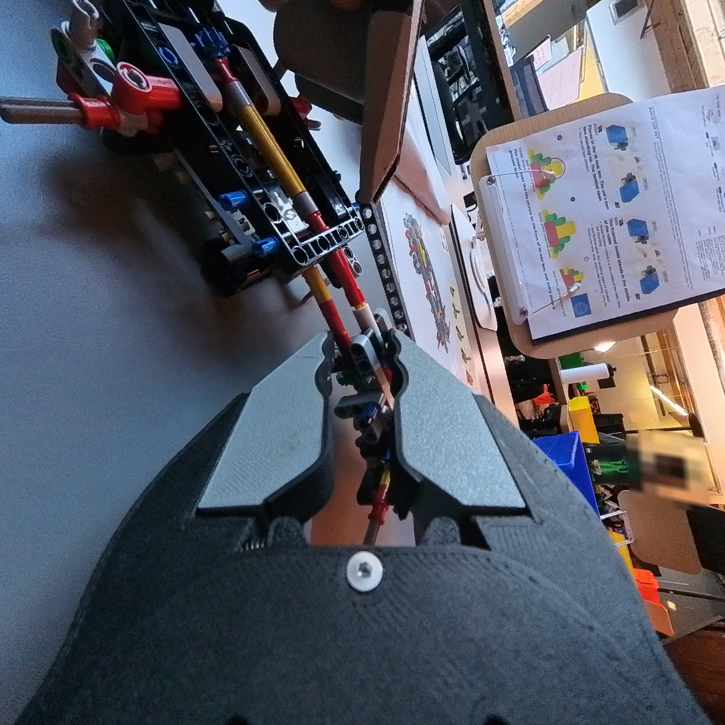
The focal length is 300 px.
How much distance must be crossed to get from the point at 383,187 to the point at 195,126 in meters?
0.089

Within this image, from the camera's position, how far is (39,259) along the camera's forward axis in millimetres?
89

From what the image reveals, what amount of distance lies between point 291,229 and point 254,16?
0.194 m

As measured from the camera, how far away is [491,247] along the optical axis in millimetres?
450

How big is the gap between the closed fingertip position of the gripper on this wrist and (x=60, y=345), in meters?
0.109

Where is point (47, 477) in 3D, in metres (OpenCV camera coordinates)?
(-0.084, 0.031, 0.081)

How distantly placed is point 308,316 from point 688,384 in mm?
7120

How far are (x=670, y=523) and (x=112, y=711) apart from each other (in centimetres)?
205.3

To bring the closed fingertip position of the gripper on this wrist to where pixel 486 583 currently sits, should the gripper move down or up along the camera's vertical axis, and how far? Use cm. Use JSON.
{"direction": "down", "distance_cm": 4.9}

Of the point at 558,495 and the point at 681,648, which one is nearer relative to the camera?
the point at 558,495

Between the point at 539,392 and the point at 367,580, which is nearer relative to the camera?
the point at 367,580

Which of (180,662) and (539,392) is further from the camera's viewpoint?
(539,392)

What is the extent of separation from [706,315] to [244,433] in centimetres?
733.7

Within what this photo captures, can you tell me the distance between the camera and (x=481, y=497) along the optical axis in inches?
2.59

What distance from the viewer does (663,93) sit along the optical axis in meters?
4.988

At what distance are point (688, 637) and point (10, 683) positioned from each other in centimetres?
84.7

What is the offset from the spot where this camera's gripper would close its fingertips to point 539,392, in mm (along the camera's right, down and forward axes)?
(1119, 201, 1767)

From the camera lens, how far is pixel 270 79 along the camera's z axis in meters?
0.118

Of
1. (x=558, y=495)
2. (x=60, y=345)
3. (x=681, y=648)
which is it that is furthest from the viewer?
(x=681, y=648)

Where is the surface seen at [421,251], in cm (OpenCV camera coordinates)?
(6.5, -12.2, 33.5)

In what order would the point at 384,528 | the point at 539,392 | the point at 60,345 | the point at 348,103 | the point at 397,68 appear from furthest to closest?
the point at 539,392 → the point at 384,528 → the point at 348,103 → the point at 397,68 → the point at 60,345

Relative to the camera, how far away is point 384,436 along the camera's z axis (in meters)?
0.144

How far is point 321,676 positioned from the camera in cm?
4.0

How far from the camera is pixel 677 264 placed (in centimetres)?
43.3

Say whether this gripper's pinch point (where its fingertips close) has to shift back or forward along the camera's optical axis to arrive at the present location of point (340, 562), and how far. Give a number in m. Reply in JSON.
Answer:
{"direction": "back", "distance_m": 0.102}

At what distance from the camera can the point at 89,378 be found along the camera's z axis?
0.092 m

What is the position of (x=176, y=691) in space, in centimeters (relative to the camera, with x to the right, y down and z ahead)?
(-2.3, 4.1, 3.8)
